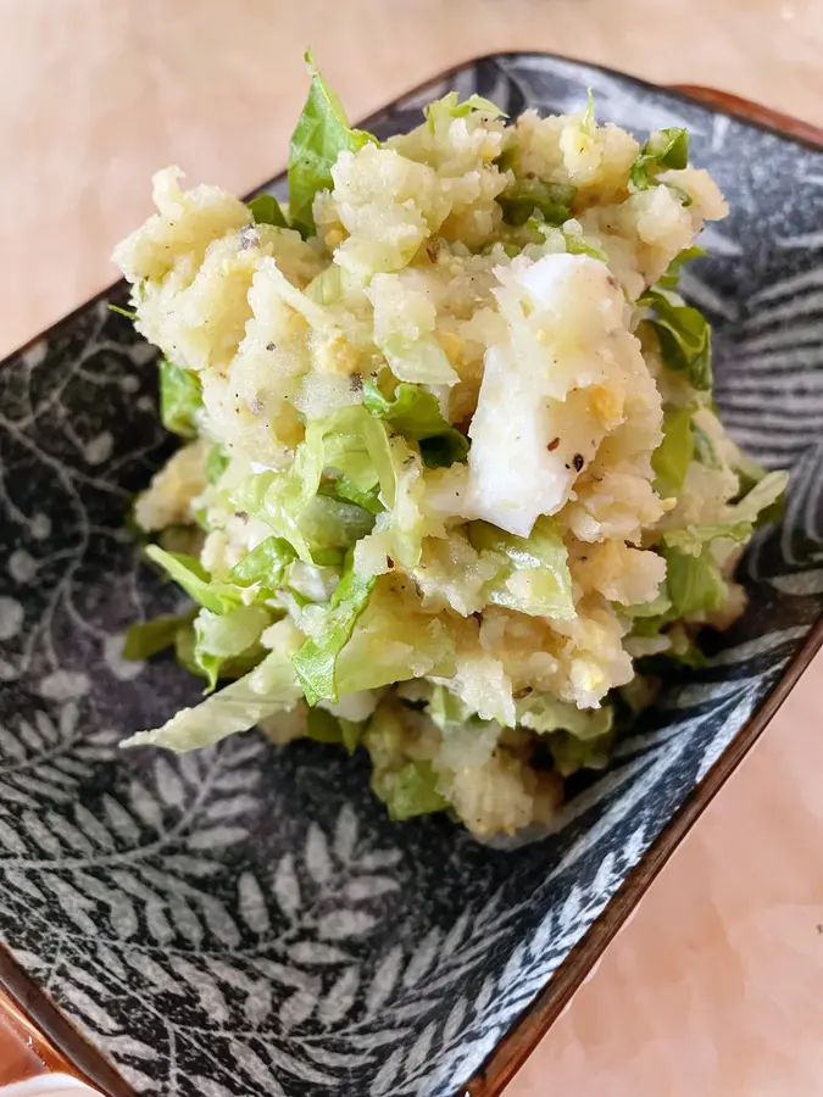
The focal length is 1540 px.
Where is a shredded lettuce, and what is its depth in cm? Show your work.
Location: (317, 148)
Edge pixels: (300, 230), (310, 55)
Span in the image = √((310 − 300)² + (230 − 55)²) = 175 px
True span ≈ 2.4 cm
Distance from the camera = focal length × true span / span in the image = 1540 × 2.4 / 175 = 21.1 cm
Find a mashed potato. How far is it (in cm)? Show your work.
Location: (444, 444)
Edge pixels: (438, 102), (450, 809)
Span in the image = √((450 − 438)² + (809 − 102)²) = 707 px
True span ≈ 9.2 cm
Distance from the camera = focal length × true span / span in the image = 1540 × 9.2 / 707 = 20.0 cm
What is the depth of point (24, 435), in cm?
24.6
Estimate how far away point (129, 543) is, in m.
0.260
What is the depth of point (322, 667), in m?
0.197
